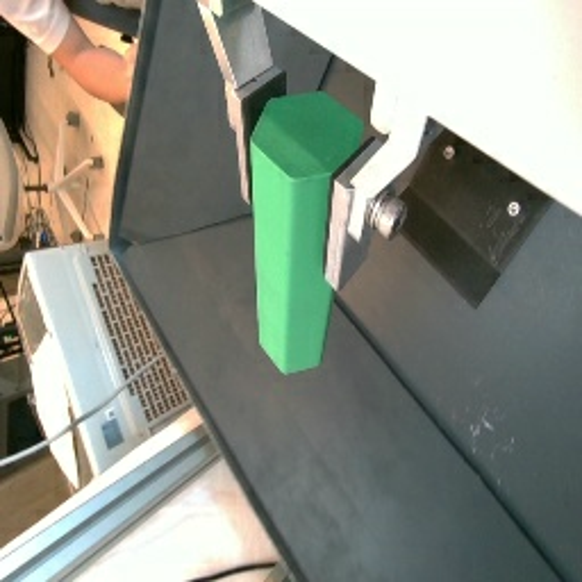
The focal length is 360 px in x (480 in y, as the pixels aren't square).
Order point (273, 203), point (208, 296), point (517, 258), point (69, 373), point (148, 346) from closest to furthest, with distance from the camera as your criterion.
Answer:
point (273, 203) → point (517, 258) → point (208, 296) → point (69, 373) → point (148, 346)

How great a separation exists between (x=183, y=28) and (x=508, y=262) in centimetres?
41.4

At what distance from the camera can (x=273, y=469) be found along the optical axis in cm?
42.9

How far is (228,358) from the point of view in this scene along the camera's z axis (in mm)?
479

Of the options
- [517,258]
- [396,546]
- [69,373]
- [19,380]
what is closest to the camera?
[517,258]

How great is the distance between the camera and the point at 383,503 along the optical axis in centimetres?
40.2

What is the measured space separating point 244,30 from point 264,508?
0.397 meters

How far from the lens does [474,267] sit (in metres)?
0.363

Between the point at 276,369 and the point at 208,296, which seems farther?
the point at 208,296

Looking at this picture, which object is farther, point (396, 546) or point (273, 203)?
point (396, 546)

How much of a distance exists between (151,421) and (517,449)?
799mm

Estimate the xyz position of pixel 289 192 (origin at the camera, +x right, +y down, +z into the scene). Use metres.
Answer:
(0.002, -0.023, 0.109)

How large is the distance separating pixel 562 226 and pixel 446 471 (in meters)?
0.227

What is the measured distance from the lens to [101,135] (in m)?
2.144

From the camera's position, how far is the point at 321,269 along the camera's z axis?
0.455 ft

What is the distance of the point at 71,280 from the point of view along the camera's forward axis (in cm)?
92.4

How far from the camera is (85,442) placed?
2.668 feet

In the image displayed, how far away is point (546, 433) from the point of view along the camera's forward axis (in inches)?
14.14

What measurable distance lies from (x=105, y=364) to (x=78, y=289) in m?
0.171

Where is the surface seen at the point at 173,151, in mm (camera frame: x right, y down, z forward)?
(-154, -146, 492)

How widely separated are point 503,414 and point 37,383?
112.5 centimetres

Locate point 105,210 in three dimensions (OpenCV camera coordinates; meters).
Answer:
(-1.139, -0.385, 2.247)

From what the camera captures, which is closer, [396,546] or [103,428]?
[396,546]
